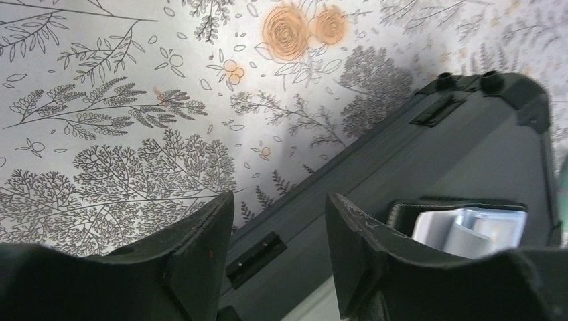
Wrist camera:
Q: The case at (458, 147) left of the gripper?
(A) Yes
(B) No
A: B
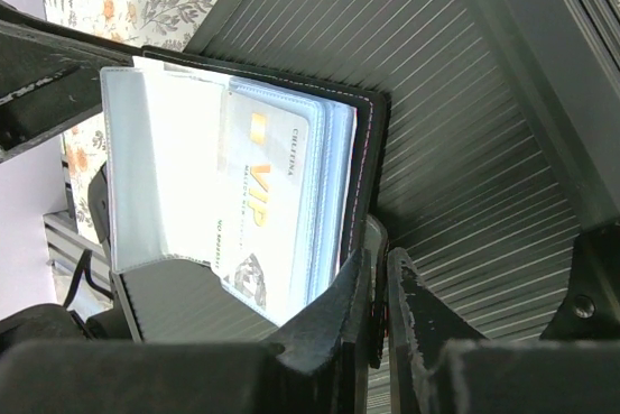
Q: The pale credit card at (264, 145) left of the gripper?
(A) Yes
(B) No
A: A
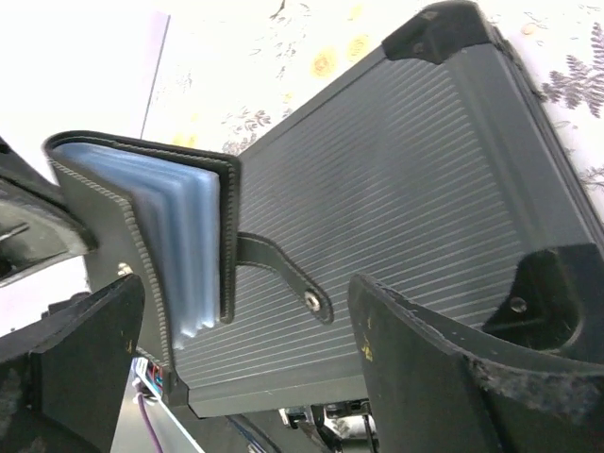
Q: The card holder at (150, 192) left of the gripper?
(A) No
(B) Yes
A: B
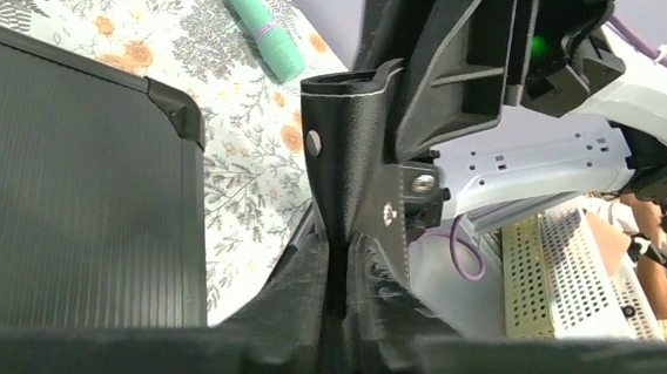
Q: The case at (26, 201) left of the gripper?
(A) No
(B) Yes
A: B
